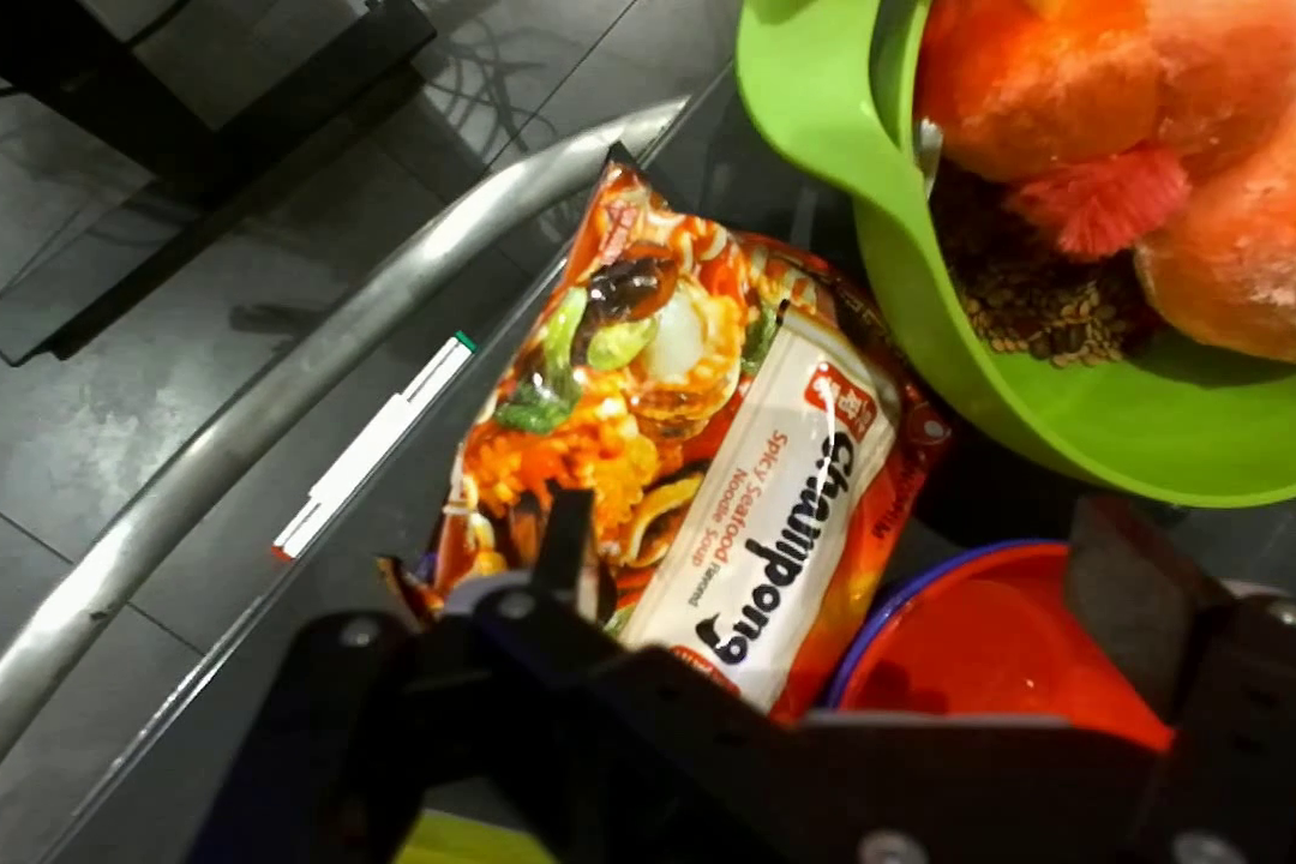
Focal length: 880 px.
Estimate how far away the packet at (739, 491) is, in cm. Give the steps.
True span ≈ 12.4 cm
Edge pixels: (504, 376), (885, 562)
Apparent span = sqrt((885 - 504)^2 + (562 - 376)^2) = 424 px
Depth = focal length * true span / apparent span = 880 * 12.4 / 424 = 25.7 cm
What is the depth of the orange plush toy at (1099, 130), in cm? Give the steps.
True span ≈ 8.1 cm
Edge pixels: (942, 130), (1272, 130)
Apparent span = 1272 - 942 = 330 px
Depth = focal length * true span / apparent span = 880 * 8.1 / 330 = 21.6 cm
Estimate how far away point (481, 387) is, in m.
0.264
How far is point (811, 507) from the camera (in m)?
0.246
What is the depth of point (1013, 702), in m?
0.306
